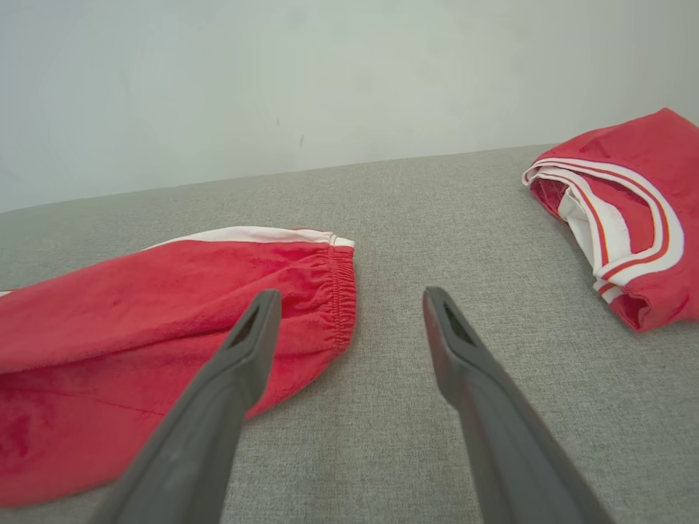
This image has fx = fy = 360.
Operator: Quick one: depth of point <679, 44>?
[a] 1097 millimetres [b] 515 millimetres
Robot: [b] 515 millimetres
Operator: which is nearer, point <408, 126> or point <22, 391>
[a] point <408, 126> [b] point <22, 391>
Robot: [b] point <22, 391>
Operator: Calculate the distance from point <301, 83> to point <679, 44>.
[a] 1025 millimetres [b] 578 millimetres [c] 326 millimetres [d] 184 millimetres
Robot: [b] 578 millimetres
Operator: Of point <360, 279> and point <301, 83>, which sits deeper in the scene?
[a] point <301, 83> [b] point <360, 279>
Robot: [a] point <301, 83>
